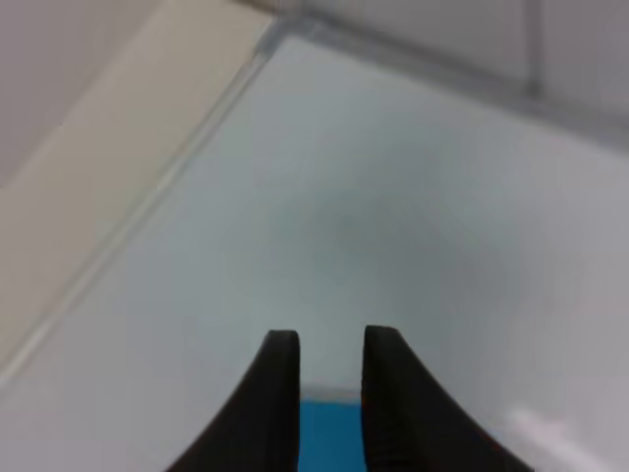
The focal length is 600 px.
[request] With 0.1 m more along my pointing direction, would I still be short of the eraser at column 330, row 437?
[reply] Yes.
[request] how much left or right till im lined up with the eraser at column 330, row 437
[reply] Right: 12 mm.
